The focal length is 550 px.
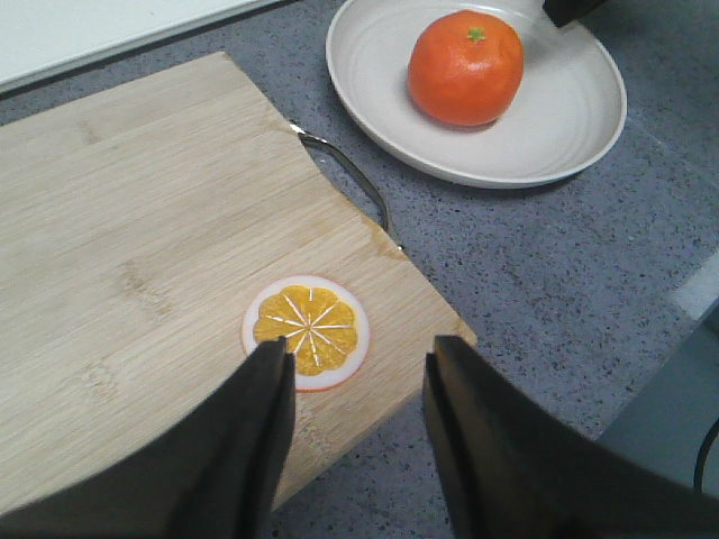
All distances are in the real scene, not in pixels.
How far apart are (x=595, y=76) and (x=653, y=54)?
9.0 centimetres

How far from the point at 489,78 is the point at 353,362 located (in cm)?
18.7

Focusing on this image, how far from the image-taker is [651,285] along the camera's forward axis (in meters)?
0.317

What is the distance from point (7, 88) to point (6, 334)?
0.531 feet

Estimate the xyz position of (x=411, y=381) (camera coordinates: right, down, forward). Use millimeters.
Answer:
(23, 62, 250)

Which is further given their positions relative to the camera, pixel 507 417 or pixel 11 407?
pixel 11 407

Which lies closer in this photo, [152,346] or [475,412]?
[475,412]

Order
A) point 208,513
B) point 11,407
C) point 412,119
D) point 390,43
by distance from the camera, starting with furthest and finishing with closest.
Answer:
point 390,43 → point 412,119 → point 11,407 → point 208,513

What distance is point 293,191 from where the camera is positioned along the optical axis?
29.9 cm

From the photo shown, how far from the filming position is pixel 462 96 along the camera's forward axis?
329 mm

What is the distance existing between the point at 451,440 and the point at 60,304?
0.211 m

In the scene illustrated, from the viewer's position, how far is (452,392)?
103 mm

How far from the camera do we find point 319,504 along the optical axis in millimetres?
231

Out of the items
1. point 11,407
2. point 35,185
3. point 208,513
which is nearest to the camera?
point 208,513

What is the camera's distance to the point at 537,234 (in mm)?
327

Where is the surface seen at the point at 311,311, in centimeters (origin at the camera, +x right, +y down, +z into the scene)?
(-2.3, 3.1, 25.7)

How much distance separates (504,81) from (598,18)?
0.191 metres

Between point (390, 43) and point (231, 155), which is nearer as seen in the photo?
point (231, 155)

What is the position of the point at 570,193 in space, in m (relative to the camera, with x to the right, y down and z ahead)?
(0.132, -0.032, 0.348)

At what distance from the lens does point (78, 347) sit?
0.239 meters

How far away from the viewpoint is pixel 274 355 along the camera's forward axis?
0.359ft

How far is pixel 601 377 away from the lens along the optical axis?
0.282 metres

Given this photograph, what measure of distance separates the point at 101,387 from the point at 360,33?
0.283 meters
